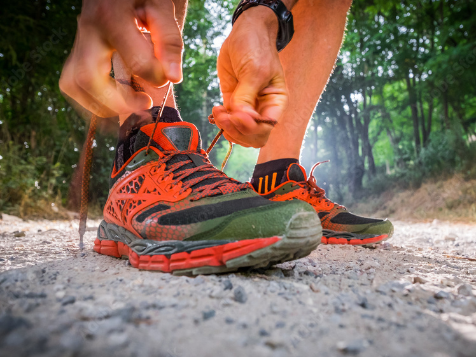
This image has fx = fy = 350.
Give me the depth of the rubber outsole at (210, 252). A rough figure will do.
roughly 37 centimetres
